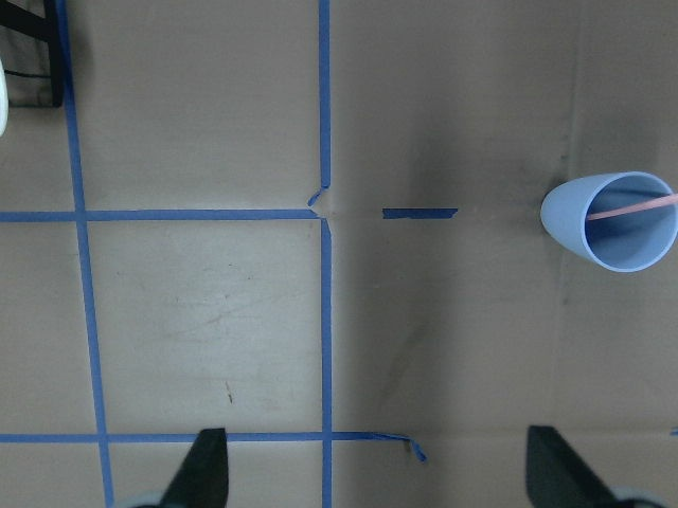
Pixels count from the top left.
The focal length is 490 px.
What's the camera depth reading for pixel (66, 474)? (in cm) No need to be exact. -> Around 53 cm
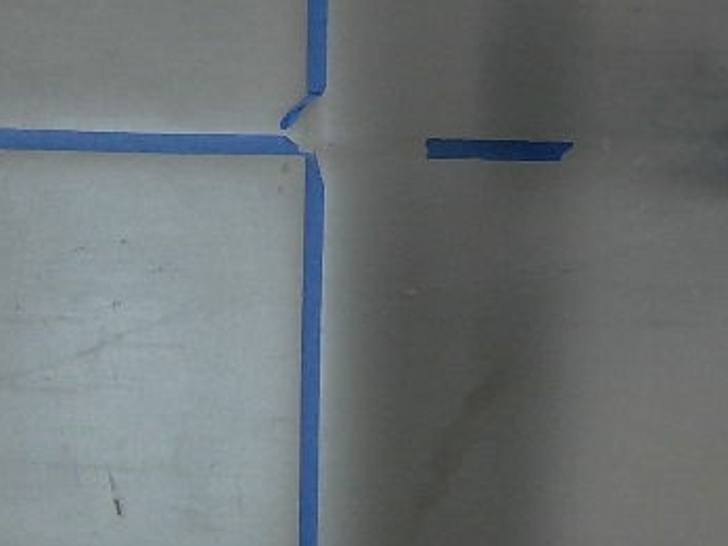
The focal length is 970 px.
What's the camera depth reading for pixel (570, 528)? (in cm) No need to be exact. -> Around 53 cm
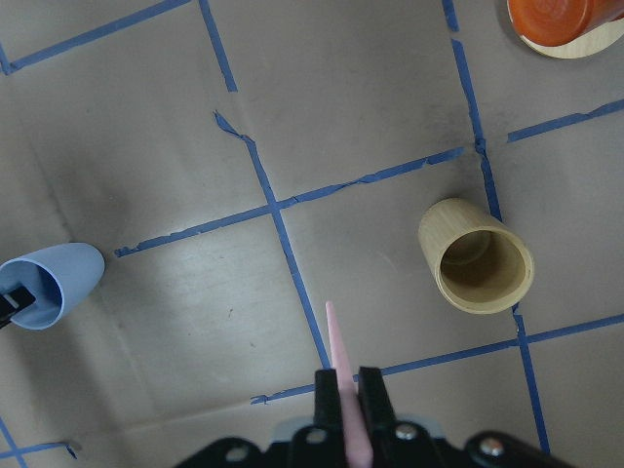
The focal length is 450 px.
What's the camera depth reading for pixel (256, 324)? (in cm) No need to be exact. -> Around 57 cm
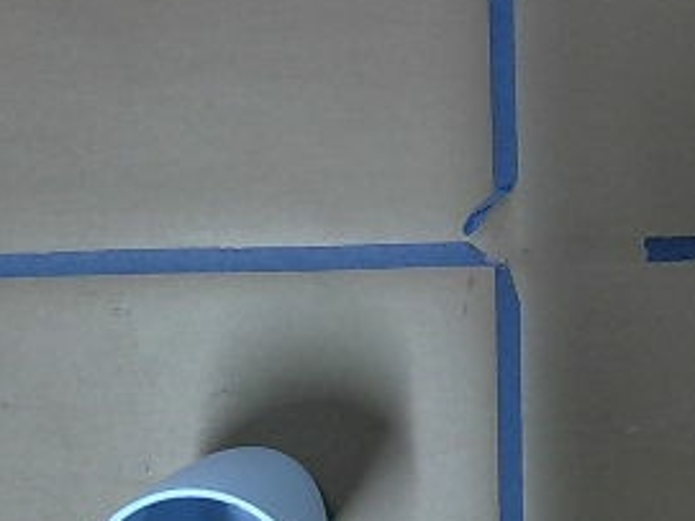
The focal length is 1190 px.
What's the camera depth reading for pixel (670, 483)? (in cm) No need to be exact. -> Around 48 cm
